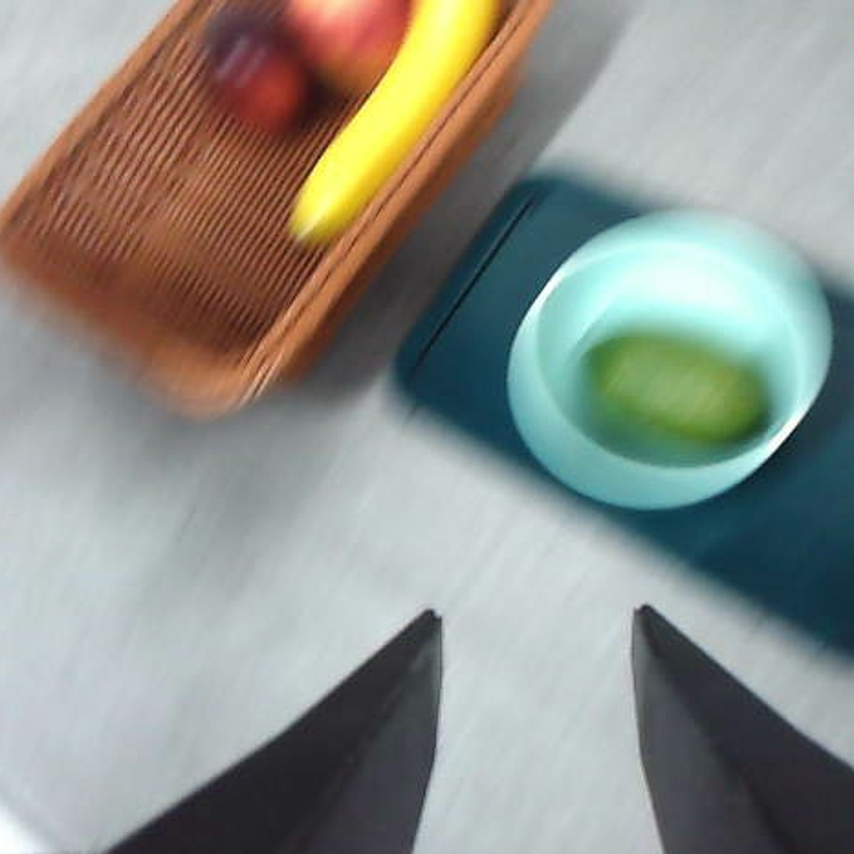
**Quick one: in the image, is the yellow banana right of the dark tray @ (845, 532) or left of it?**
left

**which direction does the yellow banana need to be dragged to reach the teal bowl @ (684, 273), right or left?**
right

**Horizontal position check: is the basket @ (145, 228) right or left of the dark tray @ (845, 532) in the image?**
left

**Please state whether the basket @ (145, 228) is down or up from the dark tray @ (845, 532) in the image frame.**
up

**Is the teal bowl @ (684, 273) less than 6 centimeters in width? True or false?**
false

**For moving the teal bowl @ (684, 273) to the yellow banana, state the direction in the image: up or down.**
up

